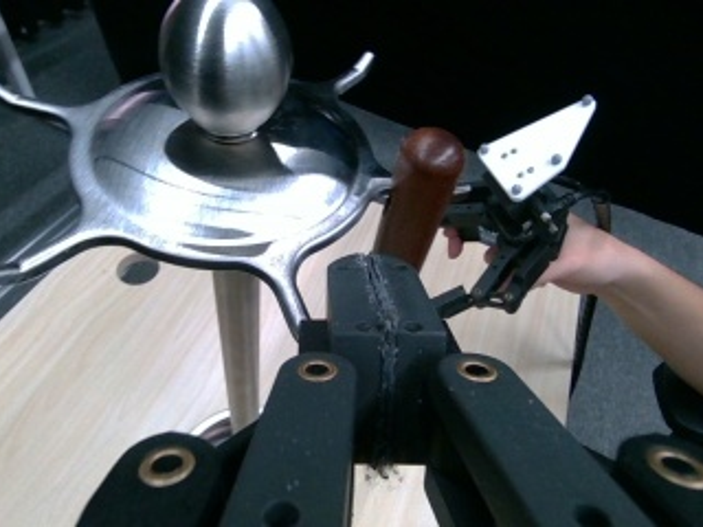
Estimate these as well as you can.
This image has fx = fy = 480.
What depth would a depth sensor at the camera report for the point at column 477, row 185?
0.397m
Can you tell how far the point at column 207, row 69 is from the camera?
0.104m
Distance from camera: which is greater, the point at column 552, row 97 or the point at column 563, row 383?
the point at column 552, row 97
